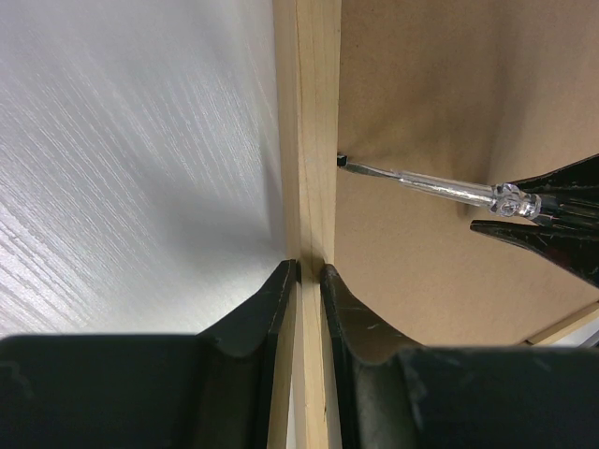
Q1. Gripper aimed at the brown backing board @ column 469, row 91, within 4cm?
A1. Nope.

Q2. i need the depth for the brown backing board @ column 469, row 91
A2. From the lens, the brown backing board @ column 469, row 91 is about 15.3cm away.

